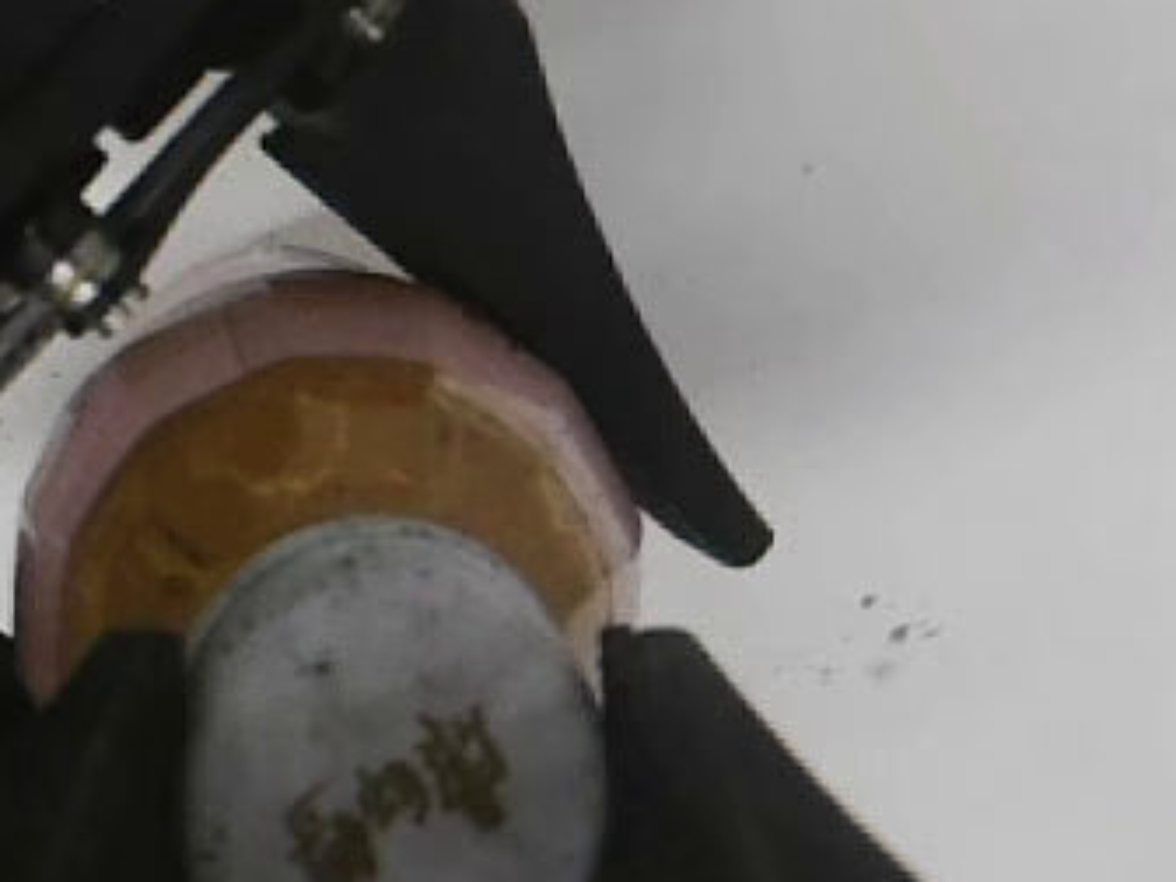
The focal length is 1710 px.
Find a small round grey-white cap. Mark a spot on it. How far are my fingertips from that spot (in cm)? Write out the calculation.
Where the fingertips would meet: at (397, 766), depth: about 12.1 cm
Small round grey-white cap: at (393, 722), depth: about 10.8 cm
Ahead = object depth - fingertip depth = 10.8 - 12.1 = -1.3 cm
Right of the fingertips: about 0.0 cm
Down from the fingertips: about -0.6 cm
Straight-line distance = sqrt(ahead^2 + right^2 + down^2) = sqrt((-1.3)^2 + 0.0^2 + (-0.6)^2) = 1.4 cm
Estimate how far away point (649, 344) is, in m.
0.17
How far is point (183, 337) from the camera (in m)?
0.16
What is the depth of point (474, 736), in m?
0.11
